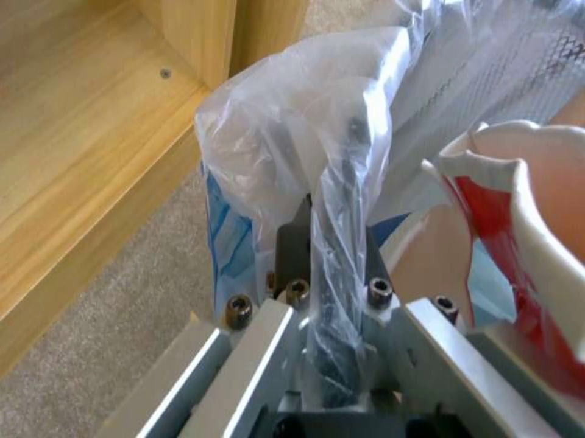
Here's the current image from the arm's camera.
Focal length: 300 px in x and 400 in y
1. The spot at pixel (148, 187) — depth? A rough figure will do.
Roughly 37 cm
2. In this image, is the spot at pixel (95, 269) over 25 cm away from the camera? Write 1 for yes and 0 for no.
1
3. The spot at pixel (189, 225) is less than 23 cm from camera, true? Write 1 for yes and 0 for no.
0
